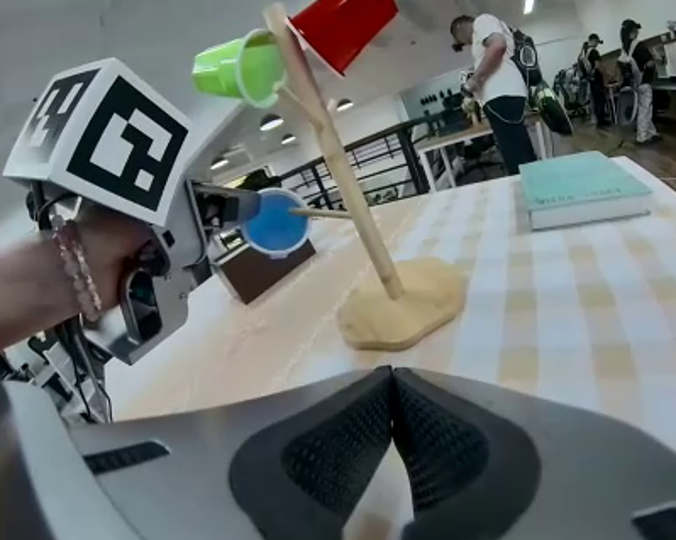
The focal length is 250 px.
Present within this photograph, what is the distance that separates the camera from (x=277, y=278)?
0.567 metres

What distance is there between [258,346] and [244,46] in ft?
1.175

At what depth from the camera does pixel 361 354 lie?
0.856 ft

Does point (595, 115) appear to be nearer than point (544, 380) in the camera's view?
No

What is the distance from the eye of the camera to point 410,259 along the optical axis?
35.9 cm

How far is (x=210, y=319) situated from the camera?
0.556 meters

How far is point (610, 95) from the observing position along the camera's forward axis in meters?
2.119

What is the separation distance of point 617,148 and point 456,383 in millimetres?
4074

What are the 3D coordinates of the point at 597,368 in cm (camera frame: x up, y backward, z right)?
(-7.6, -11.8, 17.3)

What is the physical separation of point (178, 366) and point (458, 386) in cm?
50.4

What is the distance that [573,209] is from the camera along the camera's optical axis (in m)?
0.235

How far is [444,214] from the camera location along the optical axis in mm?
473

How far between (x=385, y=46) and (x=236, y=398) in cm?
530.0

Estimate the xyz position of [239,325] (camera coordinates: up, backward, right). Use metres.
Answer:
(-0.100, -0.460, -0.177)

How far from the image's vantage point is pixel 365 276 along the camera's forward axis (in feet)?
1.325

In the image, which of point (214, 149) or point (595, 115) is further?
point (214, 149)

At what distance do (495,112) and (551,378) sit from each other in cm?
176.3

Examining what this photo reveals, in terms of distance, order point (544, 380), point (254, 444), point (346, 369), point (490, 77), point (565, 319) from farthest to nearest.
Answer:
point (490, 77) > point (346, 369) > point (565, 319) > point (544, 380) > point (254, 444)

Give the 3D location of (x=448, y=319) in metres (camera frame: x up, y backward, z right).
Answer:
(-0.050, -0.236, 0.106)

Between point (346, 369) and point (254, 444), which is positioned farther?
point (346, 369)

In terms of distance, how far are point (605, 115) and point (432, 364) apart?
559.3cm

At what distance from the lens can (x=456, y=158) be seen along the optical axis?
3094 mm

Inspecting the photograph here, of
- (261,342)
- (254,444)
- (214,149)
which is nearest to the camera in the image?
(254,444)
